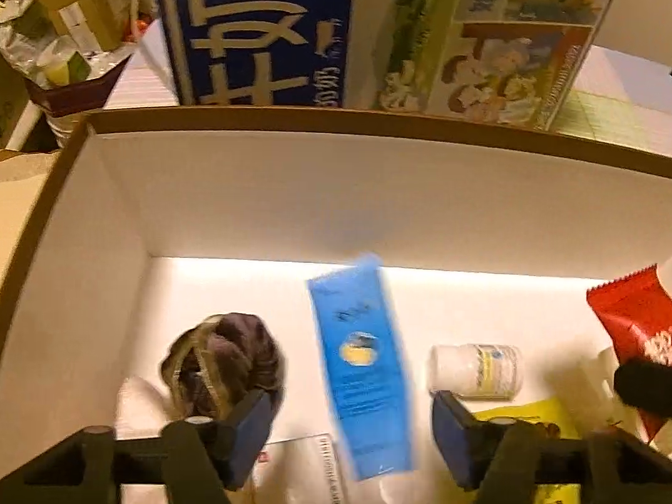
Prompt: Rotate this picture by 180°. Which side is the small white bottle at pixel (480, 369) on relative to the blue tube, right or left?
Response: left

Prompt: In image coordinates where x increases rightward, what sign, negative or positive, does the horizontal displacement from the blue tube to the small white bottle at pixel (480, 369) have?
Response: positive

